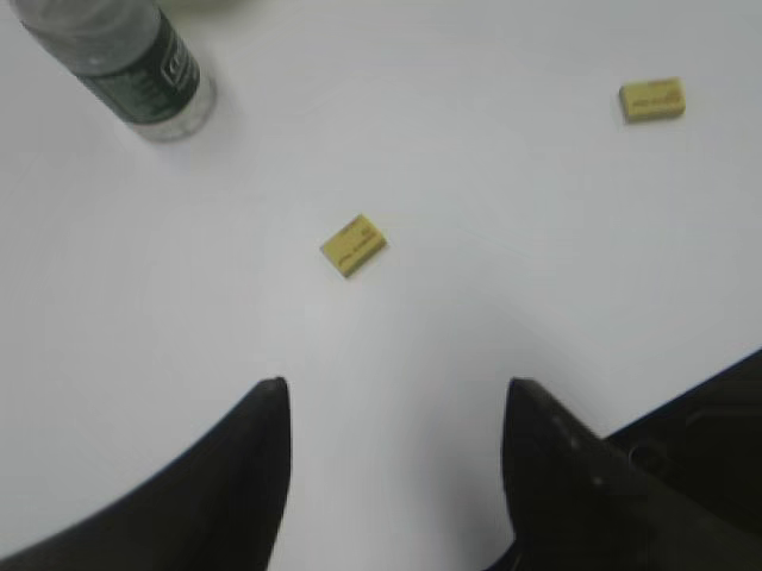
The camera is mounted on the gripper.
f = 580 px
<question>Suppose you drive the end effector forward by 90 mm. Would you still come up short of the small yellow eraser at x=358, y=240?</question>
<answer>Yep.</answer>
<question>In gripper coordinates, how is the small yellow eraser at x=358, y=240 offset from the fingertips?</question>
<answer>17 mm left; 29 mm down; 210 mm forward.</answer>
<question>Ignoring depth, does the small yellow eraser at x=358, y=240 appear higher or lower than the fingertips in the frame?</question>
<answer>Higher.</answer>
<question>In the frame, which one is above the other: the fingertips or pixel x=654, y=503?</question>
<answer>The fingertips.</answer>
